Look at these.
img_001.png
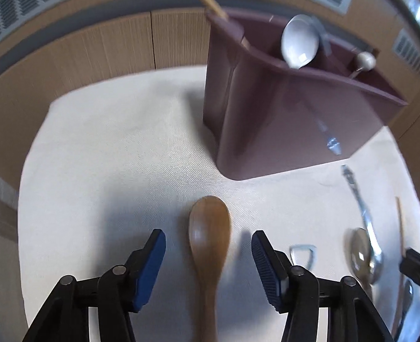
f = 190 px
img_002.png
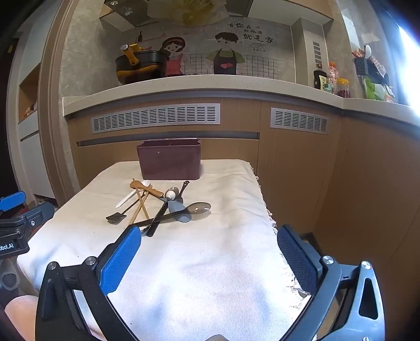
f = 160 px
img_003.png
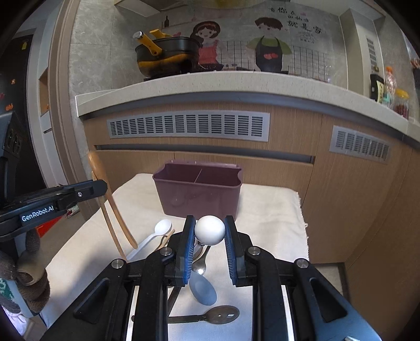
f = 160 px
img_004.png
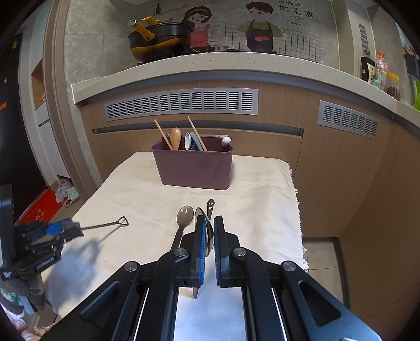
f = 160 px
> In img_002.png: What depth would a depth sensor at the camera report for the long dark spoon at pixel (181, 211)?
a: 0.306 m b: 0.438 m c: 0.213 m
a
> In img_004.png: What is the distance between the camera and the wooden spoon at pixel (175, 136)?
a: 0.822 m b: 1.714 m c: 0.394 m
c
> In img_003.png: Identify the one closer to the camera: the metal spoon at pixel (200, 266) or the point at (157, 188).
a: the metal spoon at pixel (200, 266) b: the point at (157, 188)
a
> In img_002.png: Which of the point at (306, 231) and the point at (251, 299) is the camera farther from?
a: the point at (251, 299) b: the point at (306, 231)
b
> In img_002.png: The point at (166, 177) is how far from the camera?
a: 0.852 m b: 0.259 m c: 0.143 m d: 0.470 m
d
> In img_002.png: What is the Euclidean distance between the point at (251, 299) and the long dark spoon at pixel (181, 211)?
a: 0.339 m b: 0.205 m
b
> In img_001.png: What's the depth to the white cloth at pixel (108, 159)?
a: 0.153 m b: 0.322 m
a
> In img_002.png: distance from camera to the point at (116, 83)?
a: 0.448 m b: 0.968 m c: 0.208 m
b
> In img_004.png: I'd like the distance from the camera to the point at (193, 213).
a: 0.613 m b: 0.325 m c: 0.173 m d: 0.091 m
b
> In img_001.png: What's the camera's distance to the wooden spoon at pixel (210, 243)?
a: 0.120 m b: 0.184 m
a
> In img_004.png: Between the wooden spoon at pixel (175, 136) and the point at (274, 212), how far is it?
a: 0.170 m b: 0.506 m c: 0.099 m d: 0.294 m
d
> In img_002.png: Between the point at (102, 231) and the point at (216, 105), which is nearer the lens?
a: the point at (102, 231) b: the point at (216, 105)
a
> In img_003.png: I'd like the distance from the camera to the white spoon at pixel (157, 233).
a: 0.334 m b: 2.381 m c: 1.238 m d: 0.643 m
a
